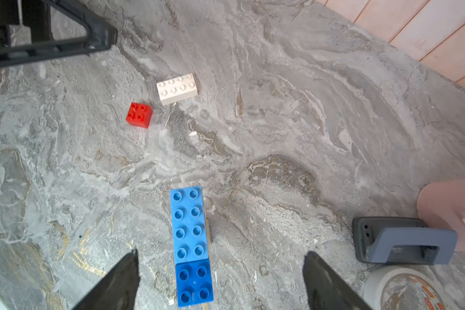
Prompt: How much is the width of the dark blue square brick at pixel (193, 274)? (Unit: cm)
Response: 3.2 cm

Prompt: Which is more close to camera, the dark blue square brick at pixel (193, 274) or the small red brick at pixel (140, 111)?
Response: The dark blue square brick

